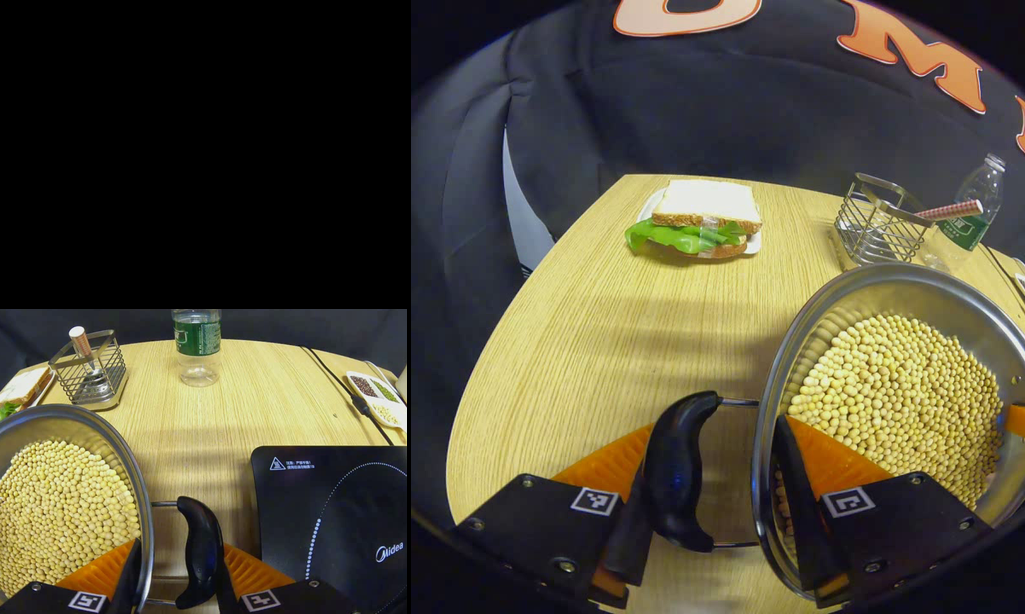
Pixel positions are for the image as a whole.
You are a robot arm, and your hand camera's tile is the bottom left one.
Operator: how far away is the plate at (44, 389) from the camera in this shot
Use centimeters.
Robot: Roughly 27.3 centimeters from the viewpoint.
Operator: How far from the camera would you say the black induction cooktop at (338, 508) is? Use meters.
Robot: 0.142 meters from the camera.
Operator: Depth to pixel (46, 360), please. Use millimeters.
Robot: It's 451 millimeters away.
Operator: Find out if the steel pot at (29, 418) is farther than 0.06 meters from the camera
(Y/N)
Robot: Y
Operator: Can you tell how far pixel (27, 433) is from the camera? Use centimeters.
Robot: Estimated at 15.8 centimeters.
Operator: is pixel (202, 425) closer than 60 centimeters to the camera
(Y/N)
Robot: Y
